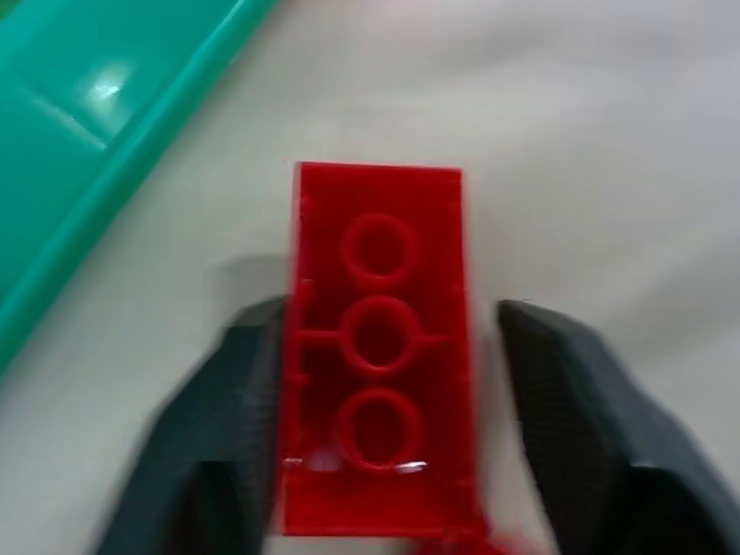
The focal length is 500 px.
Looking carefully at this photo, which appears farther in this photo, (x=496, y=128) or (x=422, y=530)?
(x=496, y=128)

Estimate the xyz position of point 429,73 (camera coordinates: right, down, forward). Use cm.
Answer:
(1.5, -5.3, 12.8)

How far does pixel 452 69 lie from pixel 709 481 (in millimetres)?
106

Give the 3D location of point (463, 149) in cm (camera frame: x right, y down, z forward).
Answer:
(2.2, -3.1, 12.0)

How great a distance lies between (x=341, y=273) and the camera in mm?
96

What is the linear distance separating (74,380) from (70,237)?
0.095 feet

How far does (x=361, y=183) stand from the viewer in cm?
9.6

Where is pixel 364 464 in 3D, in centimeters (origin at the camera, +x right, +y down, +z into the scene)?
(-0.1, 3.2, 8.4)

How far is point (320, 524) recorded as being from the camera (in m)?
0.08

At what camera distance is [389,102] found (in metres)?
0.12

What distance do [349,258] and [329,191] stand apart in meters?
0.01

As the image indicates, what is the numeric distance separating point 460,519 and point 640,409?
0.110ft

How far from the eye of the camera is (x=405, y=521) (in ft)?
0.26

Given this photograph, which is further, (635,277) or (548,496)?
(635,277)

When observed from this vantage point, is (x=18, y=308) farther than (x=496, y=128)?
No

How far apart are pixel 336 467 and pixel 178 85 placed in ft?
0.26

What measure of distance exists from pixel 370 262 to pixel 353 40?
0.220ft

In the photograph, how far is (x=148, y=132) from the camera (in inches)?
3.76

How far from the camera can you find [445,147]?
0.12 metres

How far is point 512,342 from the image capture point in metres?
0.10

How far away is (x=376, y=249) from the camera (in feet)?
0.32
